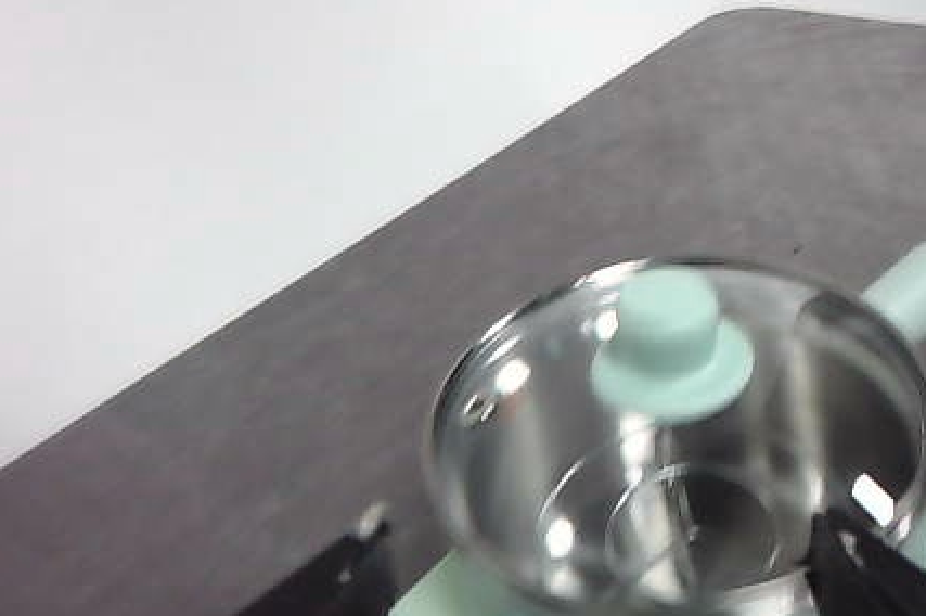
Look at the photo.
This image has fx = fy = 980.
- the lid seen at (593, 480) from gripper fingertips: 24.3 centimeters
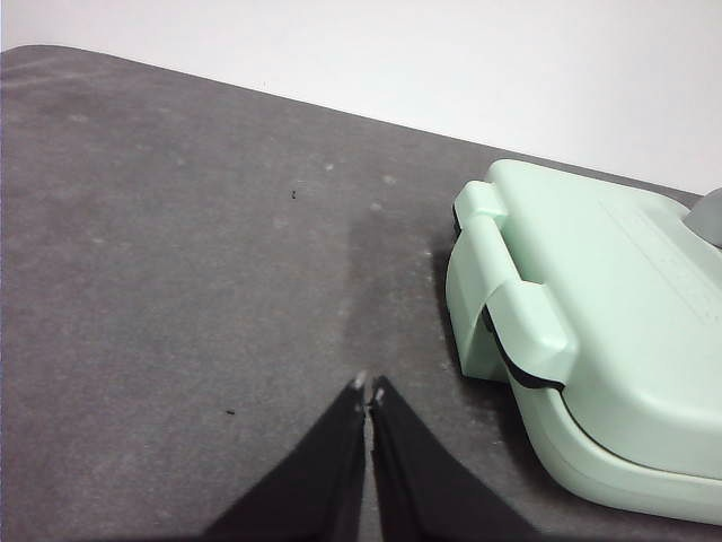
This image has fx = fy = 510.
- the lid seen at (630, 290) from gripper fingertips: 18.9 centimeters
